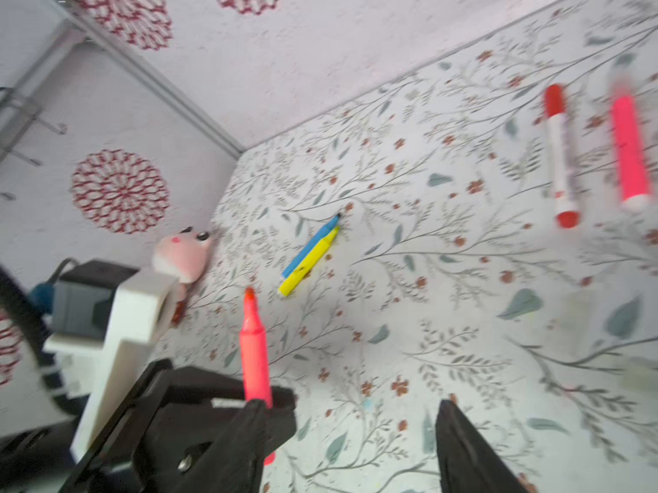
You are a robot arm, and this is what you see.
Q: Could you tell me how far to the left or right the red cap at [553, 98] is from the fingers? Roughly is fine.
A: right: 20 cm
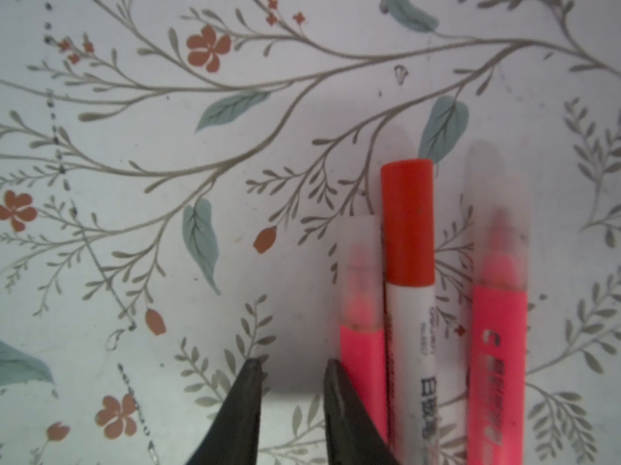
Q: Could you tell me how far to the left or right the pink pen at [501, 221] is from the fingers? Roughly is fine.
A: right: 7 cm
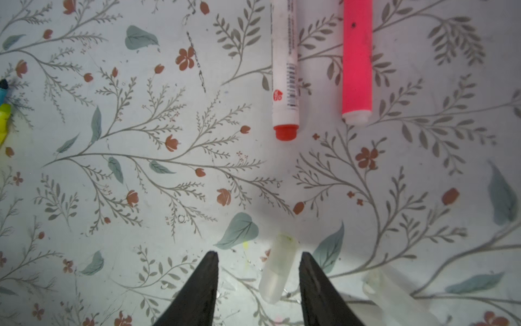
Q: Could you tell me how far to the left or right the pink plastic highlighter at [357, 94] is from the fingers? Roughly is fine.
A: right: 6 cm
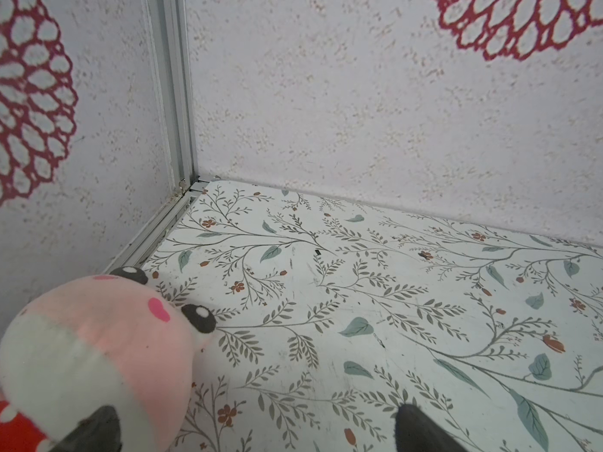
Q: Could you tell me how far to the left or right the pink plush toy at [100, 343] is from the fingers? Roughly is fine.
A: left: 8 cm
